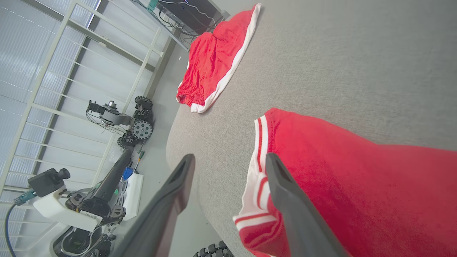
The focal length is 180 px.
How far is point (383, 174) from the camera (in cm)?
11.7
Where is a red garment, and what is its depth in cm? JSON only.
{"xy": [218, 48], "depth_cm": 40.1}
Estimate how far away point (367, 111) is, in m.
0.15
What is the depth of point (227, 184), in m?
0.27
